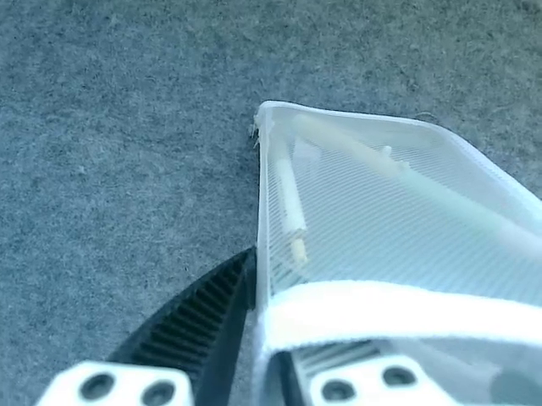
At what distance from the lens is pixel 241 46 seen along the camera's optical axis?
27.7cm

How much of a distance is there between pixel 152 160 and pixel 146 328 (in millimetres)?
193

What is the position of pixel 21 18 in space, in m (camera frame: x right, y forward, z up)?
(-0.183, 0.278, 0.135)

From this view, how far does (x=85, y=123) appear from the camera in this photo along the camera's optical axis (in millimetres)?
271

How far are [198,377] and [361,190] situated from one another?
171 mm

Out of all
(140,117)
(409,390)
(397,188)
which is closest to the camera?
(409,390)

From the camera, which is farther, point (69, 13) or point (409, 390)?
point (69, 13)

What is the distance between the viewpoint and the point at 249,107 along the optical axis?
0.27 meters

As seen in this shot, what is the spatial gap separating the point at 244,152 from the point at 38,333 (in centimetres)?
18.5

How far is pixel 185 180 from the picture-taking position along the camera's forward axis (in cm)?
26.9

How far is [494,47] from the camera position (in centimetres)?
28.0

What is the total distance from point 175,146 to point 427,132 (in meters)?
0.18

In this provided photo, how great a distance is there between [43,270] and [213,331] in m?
0.22

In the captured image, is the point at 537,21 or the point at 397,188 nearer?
the point at 397,188

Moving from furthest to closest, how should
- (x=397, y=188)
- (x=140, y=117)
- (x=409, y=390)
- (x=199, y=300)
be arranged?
(x=140, y=117)
(x=397, y=188)
(x=199, y=300)
(x=409, y=390)

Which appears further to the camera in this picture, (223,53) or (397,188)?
(223,53)

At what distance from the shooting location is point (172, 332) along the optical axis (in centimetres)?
9.4

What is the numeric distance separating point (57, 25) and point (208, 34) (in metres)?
0.11

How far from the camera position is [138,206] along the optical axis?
0.27 metres

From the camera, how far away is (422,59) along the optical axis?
0.28 m

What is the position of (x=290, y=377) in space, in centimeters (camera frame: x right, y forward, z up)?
(0.4, 8.6, -3.9)

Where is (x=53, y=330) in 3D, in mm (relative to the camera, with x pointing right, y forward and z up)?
(-147, 258, -86)

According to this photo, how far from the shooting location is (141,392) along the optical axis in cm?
7.2
